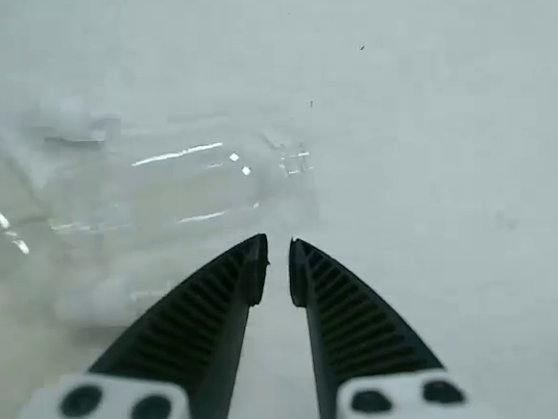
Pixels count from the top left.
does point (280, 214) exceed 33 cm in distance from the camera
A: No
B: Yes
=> A: No
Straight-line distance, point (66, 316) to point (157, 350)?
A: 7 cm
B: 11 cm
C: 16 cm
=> C: 16 cm
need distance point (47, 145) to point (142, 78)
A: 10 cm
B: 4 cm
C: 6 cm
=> C: 6 cm
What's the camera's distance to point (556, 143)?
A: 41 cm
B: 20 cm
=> B: 20 cm
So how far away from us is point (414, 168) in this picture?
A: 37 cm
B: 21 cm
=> B: 21 cm
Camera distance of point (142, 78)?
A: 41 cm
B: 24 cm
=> B: 24 cm
